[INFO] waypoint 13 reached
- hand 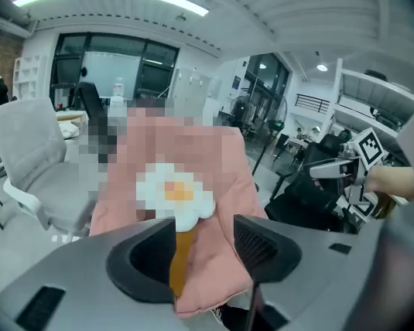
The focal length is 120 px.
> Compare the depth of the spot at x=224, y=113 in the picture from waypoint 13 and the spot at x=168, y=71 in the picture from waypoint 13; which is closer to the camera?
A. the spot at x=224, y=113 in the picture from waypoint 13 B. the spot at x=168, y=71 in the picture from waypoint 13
B.
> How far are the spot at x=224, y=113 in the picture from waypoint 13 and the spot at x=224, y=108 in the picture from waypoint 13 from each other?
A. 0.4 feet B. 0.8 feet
B.
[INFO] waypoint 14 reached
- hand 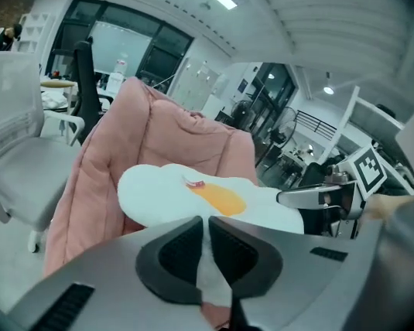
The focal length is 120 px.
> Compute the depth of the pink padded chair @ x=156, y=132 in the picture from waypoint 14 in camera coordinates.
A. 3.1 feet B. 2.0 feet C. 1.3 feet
C.
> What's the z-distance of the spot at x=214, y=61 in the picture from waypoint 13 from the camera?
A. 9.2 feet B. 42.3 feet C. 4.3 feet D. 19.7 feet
A.
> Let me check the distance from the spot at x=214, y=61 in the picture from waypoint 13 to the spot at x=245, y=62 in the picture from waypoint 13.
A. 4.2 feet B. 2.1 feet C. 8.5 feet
A.
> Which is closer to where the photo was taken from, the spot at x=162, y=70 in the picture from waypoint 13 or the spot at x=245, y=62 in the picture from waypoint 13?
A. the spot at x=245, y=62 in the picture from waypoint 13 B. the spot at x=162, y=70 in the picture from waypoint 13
B.
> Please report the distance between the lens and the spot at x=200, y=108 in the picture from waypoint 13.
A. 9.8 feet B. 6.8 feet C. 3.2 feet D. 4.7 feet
A.
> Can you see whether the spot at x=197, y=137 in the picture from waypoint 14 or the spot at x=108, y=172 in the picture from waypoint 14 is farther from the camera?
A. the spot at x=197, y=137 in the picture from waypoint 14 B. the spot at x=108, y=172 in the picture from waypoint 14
A.
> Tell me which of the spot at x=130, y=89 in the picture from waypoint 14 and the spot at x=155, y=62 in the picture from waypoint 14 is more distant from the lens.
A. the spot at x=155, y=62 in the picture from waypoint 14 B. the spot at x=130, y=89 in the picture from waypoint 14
A.
